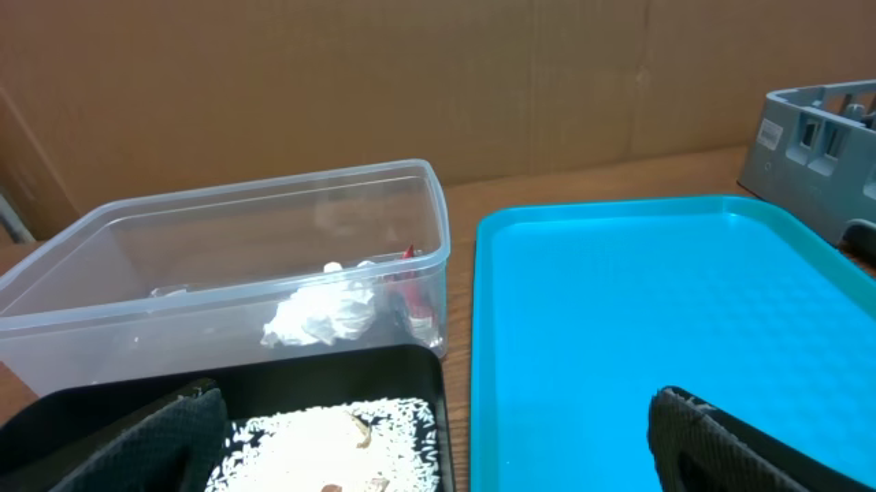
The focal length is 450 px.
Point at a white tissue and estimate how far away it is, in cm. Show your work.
Position in the image: (326, 313)
Opposite edges: (273, 317), (374, 309)
Apparent size = sqrt((374 - 273)^2 + (317 - 309)^2) = 101 px
Physical size ≈ 6.4 cm
Depth = focal length * physical size / apparent size = 450 * 6.4 / 101 = 28.5 cm
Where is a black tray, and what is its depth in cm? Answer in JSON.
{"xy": [290, 384], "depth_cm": 28.9}
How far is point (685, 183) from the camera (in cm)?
54.6
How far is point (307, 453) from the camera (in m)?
0.268
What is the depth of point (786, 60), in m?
0.570
